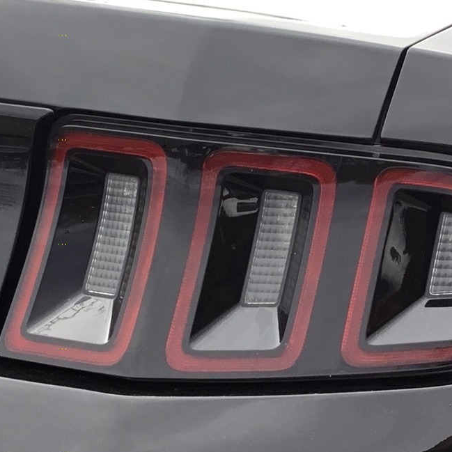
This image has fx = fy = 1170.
How far into the scene is the vertical light segment at (x=111, y=235), counting from the camera?

approx. 948 millimetres

What is the distance between the camera and the black taillight housing at (x=265, y=260)?

approx. 937 millimetres

Quick one: depth of pixel (x=3, y=326)?

approx. 968 millimetres

is the camera less than 570 millimetres away from the red accent trim at (x=44, y=240)

no

